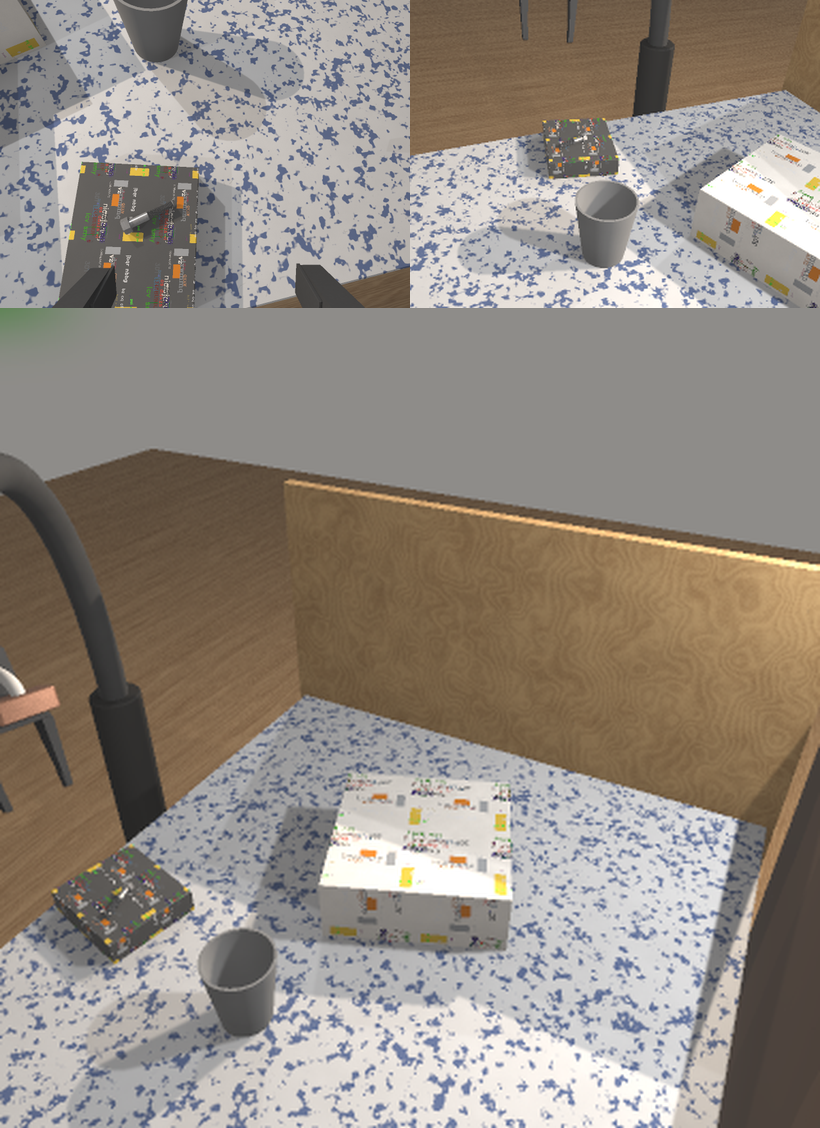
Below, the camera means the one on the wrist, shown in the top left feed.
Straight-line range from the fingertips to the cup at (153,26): 25.8cm.
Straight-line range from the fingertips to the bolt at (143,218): 16.7cm.
